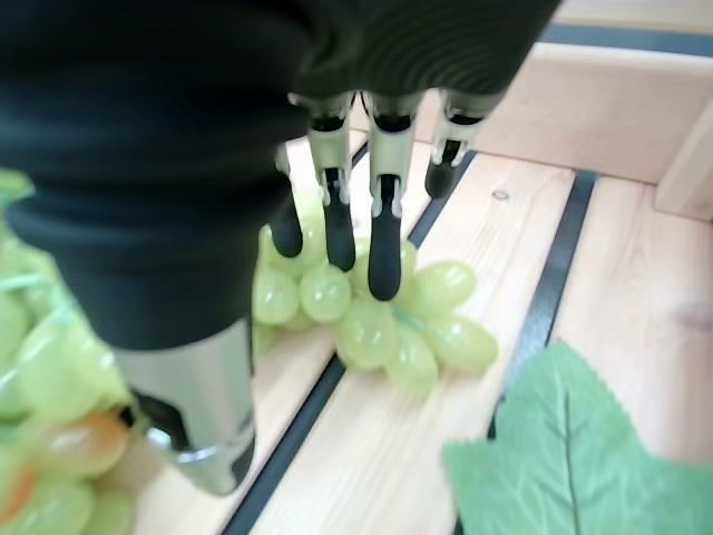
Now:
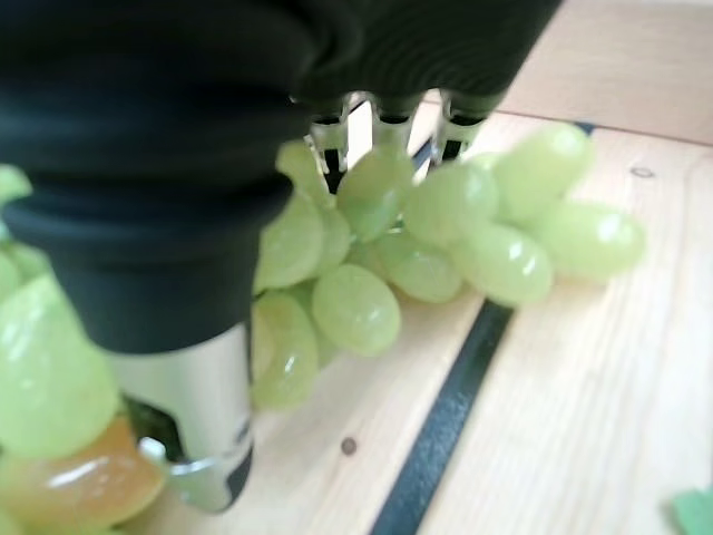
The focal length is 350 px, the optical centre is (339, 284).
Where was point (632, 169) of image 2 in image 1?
[493, 193]
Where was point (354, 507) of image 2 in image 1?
hidden
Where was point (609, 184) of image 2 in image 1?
[472, 206]
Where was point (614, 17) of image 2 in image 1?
hidden
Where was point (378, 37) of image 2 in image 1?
on the gripper
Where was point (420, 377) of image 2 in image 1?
[299, 370]
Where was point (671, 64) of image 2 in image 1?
[521, 102]
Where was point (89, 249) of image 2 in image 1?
on the gripper
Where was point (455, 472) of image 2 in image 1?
[310, 437]
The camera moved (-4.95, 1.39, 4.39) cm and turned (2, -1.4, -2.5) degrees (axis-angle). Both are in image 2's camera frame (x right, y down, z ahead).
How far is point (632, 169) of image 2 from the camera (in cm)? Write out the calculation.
Match in image 1: (493, 193)
Lens distortion: small
Without the rotation = (493, 193) rotated by (-2, 1.4, 2.5) degrees = (506, 212)
Shift in x = 506 - 632 = -126 px
Pixels from centre = 506 - 339 = 167 px
Depth = (focal length * move right - pixels from centre * move ahead) / shift = (350 * (-4.95) - 167 * 4.39) / (-126) = (-1732.5 - 733.13) / (-126) = -2465.63 / (-126) = 19.6 cm
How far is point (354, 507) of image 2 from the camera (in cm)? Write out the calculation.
Match in image 1: hidden, so can't triangulate
Estimated depth ~ 11.1 cm
